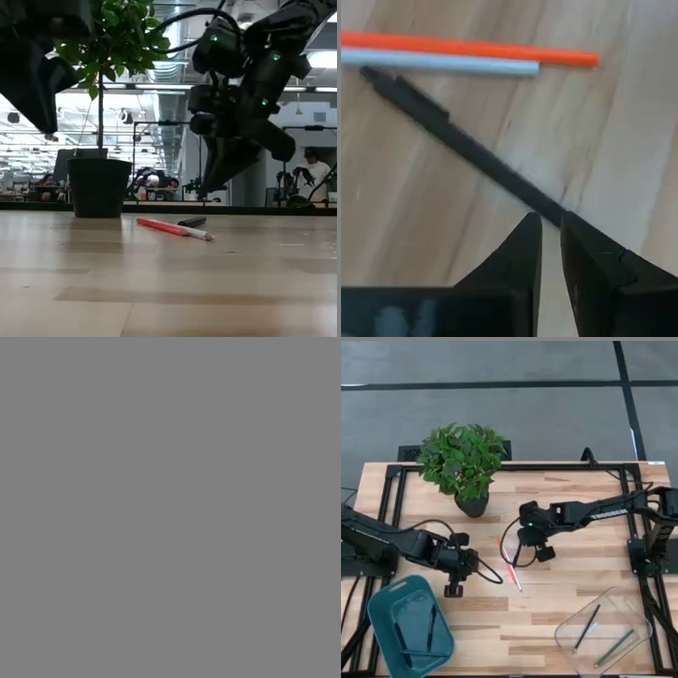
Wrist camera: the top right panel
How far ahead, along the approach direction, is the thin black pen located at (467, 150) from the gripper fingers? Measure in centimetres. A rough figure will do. About 4cm.
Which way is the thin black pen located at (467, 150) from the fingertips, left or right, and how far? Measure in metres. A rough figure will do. 0.04m left.
